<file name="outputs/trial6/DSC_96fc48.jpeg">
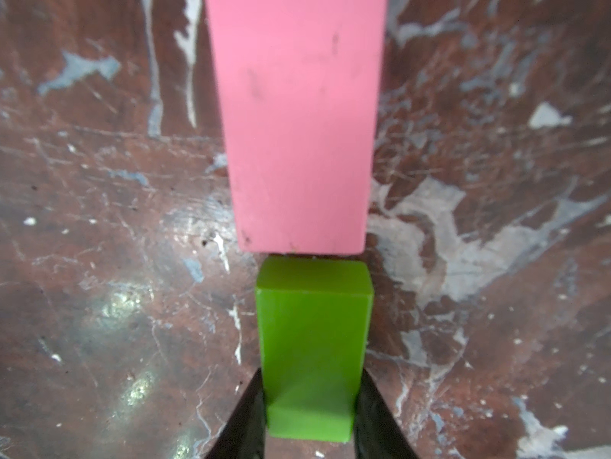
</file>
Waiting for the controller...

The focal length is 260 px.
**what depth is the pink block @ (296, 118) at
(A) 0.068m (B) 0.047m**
B

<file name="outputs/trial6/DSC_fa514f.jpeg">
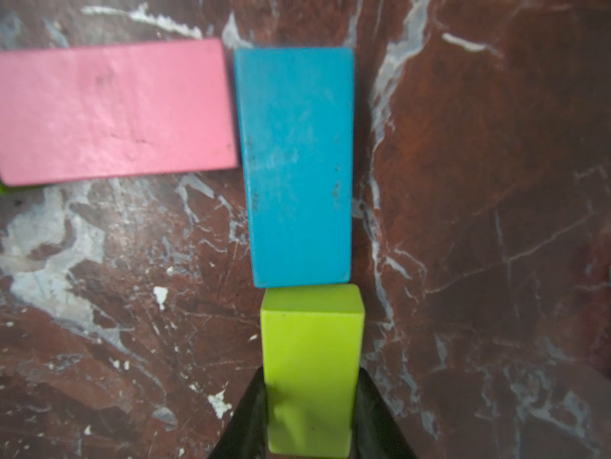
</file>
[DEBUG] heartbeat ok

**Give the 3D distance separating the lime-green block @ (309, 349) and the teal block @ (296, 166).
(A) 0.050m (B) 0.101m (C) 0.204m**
A

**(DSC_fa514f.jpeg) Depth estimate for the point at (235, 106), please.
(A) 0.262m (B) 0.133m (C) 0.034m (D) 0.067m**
D

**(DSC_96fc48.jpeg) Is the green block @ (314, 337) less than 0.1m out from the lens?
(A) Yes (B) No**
A

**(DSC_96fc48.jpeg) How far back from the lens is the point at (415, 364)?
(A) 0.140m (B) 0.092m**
B

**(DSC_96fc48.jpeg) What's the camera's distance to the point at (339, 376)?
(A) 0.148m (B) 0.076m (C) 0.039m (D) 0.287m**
B

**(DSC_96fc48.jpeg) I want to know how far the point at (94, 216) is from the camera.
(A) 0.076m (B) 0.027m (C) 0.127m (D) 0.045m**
A

